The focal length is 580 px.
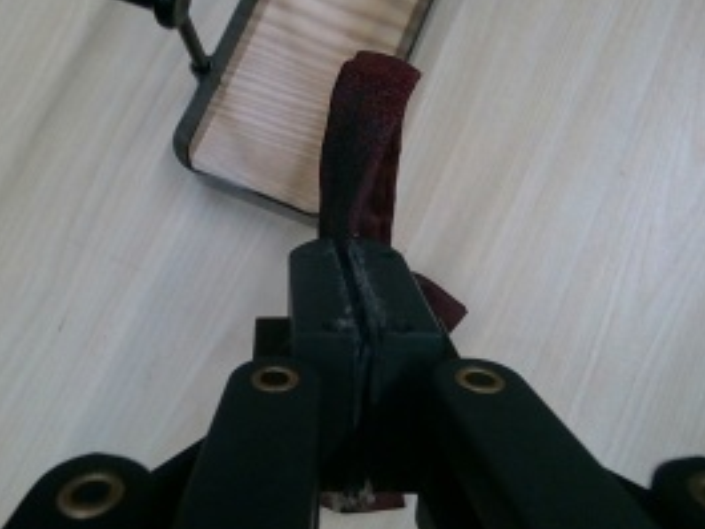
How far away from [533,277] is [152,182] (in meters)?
0.21

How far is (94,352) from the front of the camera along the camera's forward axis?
0.30m

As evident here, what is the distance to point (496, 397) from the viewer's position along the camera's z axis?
2.88 inches

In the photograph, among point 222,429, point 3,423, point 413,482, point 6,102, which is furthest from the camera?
point 6,102

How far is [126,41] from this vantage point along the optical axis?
331 millimetres

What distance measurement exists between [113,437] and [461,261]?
20.6 centimetres

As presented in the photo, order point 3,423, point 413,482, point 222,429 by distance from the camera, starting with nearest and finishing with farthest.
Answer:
point 222,429 < point 413,482 < point 3,423

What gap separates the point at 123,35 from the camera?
33.2cm

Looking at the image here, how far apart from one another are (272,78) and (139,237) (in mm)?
116

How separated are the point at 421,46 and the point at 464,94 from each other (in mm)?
38

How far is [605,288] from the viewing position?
30.9 centimetres

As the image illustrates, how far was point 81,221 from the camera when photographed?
1.028ft

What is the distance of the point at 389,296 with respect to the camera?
0.305ft

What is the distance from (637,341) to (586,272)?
4.1cm

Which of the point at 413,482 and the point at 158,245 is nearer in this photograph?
the point at 413,482

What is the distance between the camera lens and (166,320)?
30.5 cm

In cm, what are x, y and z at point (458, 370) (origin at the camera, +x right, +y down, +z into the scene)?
(1.4, 1.4, 7.9)

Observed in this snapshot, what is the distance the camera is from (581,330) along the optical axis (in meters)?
0.31

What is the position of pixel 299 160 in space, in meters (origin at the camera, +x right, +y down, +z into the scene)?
(-0.029, -0.056, 0.310)

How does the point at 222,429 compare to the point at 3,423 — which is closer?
the point at 222,429

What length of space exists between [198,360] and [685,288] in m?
0.25

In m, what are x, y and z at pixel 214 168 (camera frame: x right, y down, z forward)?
(-0.076, -0.052, 0.309)

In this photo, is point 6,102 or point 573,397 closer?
point 573,397
